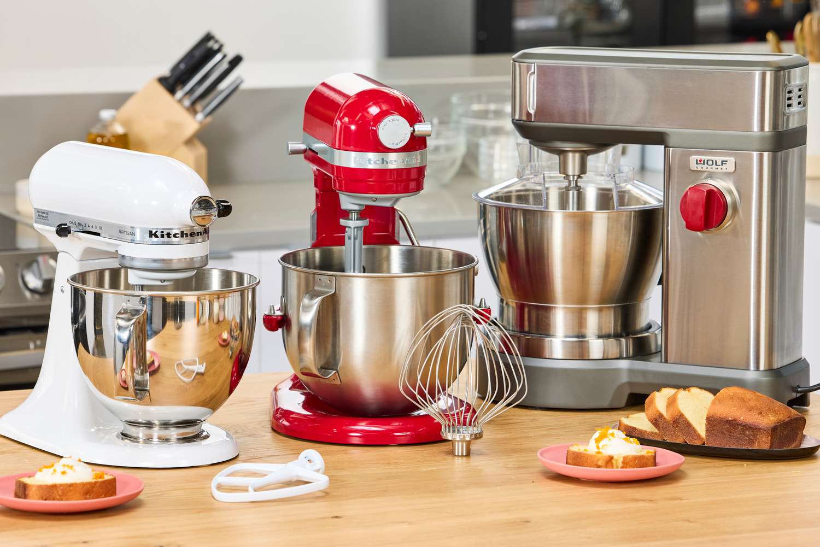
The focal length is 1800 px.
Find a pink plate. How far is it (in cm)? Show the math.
Pixel: (608, 476)
Opposite edges: (541, 463), (682, 464)
Apparent size = √((682 - 541)² + (464 - 463)²) = 141 px
True size ≈ 14.7 cm
Depth = focal length × true size / apparent size = 1800 × 14.7 / 141 = 187.7 cm
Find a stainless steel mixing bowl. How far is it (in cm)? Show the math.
Pixel: (365, 317)
Opposite edges: (297, 373), (451, 250)
Apparent size = √((451 - 297)² + (373 - 250)²) = 197 px
True size ≈ 21.6 cm
Depth = focal length × true size / apparent size = 1800 × 21.6 / 197 = 197.4 cm
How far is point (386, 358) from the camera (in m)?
1.967
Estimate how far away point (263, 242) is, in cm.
322.1
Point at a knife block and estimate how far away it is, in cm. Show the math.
Pixel: (163, 127)
Opposite edges: (129, 98), (206, 164)
Apparent size = √((206 - 129)² + (164 - 98)²) = 101 px
True size ≈ 19.6 cm
Depth = focal length × true size / apparent size = 1800 × 19.6 / 101 = 349.3 cm
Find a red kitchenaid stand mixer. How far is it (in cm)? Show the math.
Pixel: (354, 215)
Opposite edges: (338, 441), (364, 77)
Apparent size = √((364 - 338)² + (441 - 77)²) = 365 px
True size ≈ 40.6 cm
Depth = focal length × true size / apparent size = 1800 × 40.6 / 365 = 200.2 cm
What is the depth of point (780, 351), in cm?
209.8
